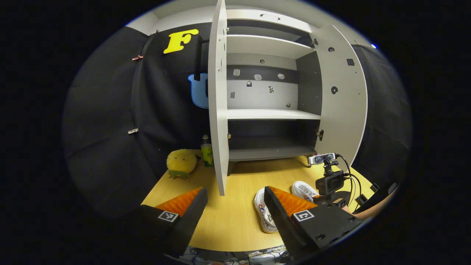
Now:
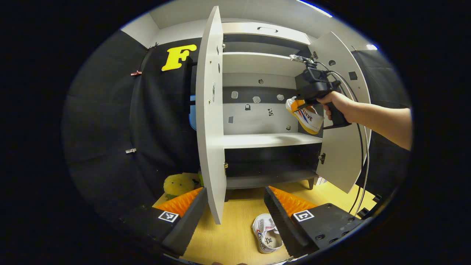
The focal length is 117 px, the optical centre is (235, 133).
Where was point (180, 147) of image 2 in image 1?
[182, 124]
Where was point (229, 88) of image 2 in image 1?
[231, 66]
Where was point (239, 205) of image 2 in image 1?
[241, 178]
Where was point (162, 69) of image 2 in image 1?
[164, 52]
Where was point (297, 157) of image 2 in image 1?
[296, 135]
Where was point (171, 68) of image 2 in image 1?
[173, 51]
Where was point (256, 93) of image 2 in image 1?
[257, 72]
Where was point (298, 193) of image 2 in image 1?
[297, 171]
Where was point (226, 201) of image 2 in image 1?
[228, 175]
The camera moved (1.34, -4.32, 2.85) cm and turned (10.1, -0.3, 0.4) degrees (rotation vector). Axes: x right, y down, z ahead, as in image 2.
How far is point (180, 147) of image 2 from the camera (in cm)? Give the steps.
Match in image 1: (182, 124)
Lens distortion: small
With the camera's turn undone = (182, 124) rotated by (-10.1, 0.3, -0.4) degrees = (183, 145)
Disparity in x = 183 - 180 = 3 px, too small to triangulate
Depth ≈ 77.2 cm
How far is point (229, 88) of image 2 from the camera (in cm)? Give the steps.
Match in image 1: (231, 66)
Lens distortion: too large to triangulate
Depth ≈ 65.8 cm
